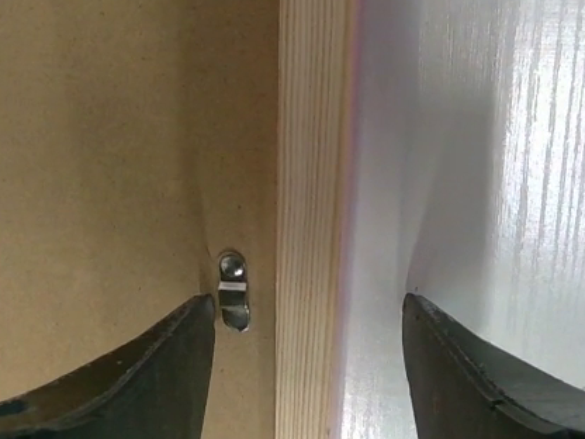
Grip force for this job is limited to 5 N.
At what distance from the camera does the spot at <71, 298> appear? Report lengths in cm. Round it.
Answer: 17
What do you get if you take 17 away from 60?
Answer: Forty-three
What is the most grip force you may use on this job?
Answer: I may use up to 5 N of grip force.
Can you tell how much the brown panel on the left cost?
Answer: No, I can't tell its price from a photo.
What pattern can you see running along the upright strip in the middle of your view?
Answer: It has fine, straight lines running along its length.
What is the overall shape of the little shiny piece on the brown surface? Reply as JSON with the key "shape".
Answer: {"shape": "elongated with a rounded top"}
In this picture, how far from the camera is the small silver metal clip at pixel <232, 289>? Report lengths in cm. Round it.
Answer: 15
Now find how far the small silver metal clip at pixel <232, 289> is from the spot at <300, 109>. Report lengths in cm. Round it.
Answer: 6
